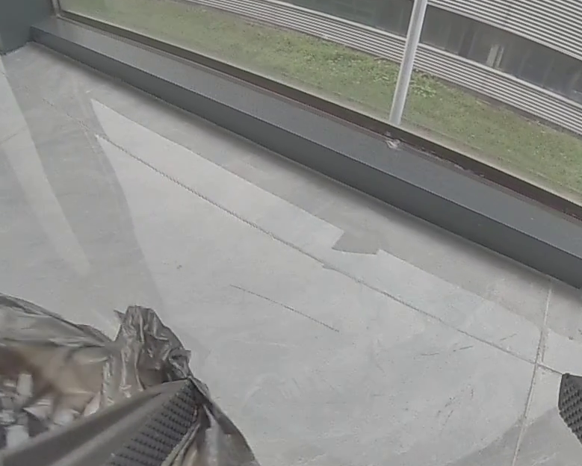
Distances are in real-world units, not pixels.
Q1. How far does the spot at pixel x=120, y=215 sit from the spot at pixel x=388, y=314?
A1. 32.8 cm

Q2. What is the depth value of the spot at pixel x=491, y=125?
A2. 41.6 cm

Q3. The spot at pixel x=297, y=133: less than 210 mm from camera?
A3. no

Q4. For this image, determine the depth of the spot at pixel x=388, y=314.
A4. 38.2 cm

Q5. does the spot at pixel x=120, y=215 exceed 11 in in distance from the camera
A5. yes

